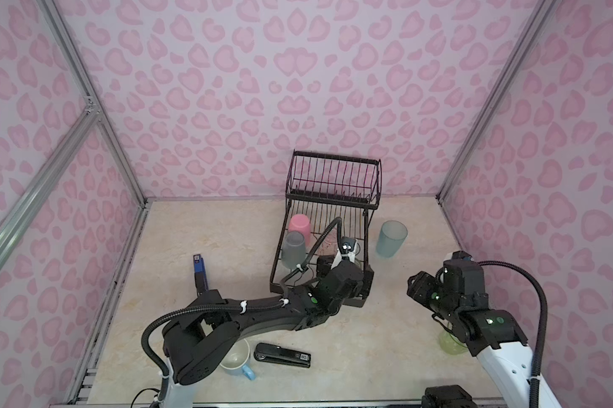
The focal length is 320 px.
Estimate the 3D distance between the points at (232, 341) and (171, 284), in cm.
58.5
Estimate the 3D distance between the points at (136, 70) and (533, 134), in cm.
110.2
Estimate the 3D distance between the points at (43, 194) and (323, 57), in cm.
79.1
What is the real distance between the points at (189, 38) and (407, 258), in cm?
92.7
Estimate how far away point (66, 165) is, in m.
0.790
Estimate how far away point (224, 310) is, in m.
0.508
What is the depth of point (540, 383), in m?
0.451
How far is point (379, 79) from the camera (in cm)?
92.5
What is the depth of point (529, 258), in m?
0.858
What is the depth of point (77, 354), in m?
0.888
